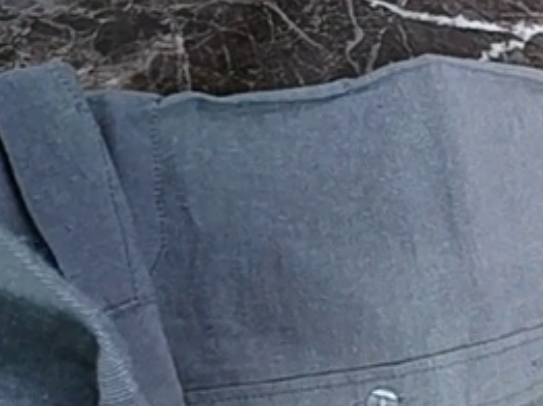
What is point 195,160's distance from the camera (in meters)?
0.281

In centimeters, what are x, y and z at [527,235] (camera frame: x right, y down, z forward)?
(12.1, 1.7, 32.2)

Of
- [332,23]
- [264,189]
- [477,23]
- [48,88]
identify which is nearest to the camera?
[48,88]

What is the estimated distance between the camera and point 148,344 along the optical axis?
0.820ft

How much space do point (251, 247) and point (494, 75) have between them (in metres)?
0.142

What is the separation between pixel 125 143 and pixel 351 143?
0.315ft

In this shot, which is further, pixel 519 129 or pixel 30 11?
pixel 519 129

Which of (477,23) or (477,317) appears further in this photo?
(477,23)

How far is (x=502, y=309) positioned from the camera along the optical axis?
30.9 cm

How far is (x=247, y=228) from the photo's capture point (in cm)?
28.4

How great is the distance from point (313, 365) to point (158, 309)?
67 millimetres

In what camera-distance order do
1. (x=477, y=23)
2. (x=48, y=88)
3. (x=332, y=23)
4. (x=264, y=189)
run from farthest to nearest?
1. (x=477, y=23)
2. (x=332, y=23)
3. (x=264, y=189)
4. (x=48, y=88)

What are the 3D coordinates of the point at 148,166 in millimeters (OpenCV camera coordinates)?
(-49, -14, 276)

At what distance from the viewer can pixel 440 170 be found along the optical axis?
0.316 m

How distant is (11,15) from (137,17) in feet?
0.179

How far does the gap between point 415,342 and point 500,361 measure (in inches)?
1.75

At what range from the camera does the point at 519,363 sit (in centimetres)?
30.5

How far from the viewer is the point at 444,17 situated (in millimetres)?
339

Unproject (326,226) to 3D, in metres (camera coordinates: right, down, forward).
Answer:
(0.023, 0.010, 0.294)

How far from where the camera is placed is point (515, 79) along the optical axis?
0.330 metres

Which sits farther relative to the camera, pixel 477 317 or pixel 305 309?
pixel 477 317

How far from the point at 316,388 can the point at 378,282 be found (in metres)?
0.050

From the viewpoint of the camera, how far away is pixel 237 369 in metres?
0.269
